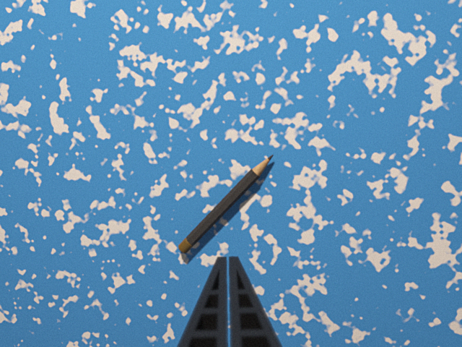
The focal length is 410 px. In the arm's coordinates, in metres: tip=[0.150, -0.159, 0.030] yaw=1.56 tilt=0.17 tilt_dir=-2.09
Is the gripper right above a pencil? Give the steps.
Pencil: pixel (223, 206)
Going straight down, the gripper lands at: (251, 202)
Gap right in the image ≈ -0.018 m
Gap up in the image ≈ -0.001 m
Image right, in the arm's axes = (cos(yaw), sin(yaw)) = (cos(1.56), sin(1.56)) = (0.011, 1.000)
Image up, in the arm's axes = (-sin(yaw), cos(yaw)) = (-1.000, 0.011)
Move = gap right × image right + gap up × image up = -0.018 × (0.011, 1.000) + (-0.001) × (-1.000, 0.011) = (0.001, -0.018) m
Goal = tip + move = (0.150, -0.159) + (0.001, -0.018) = (0.151, -0.177) m
Length of the move = √(0.001² + (-0.018)²) = 0.018 m
Lined up (within 0.02 m)? 0.018 < 0.02, so yes
